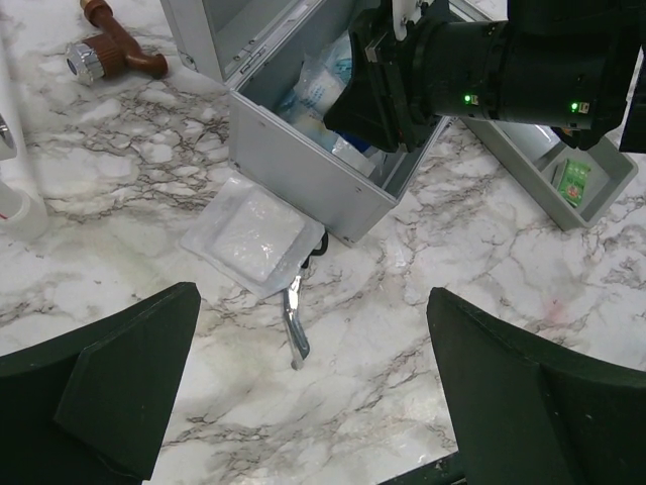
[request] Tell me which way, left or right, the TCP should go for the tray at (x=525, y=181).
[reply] right
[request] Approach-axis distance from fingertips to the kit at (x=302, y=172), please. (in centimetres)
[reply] roughly 19.1 centimetres
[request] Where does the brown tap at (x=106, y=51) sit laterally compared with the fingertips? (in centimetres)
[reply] 20.8 centimetres left
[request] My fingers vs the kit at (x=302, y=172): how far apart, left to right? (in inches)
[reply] 0.5 inches left
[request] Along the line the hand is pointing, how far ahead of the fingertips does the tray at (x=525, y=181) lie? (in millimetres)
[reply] roughly 295 millimetres
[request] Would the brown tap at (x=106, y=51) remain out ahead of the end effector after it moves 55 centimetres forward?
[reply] no
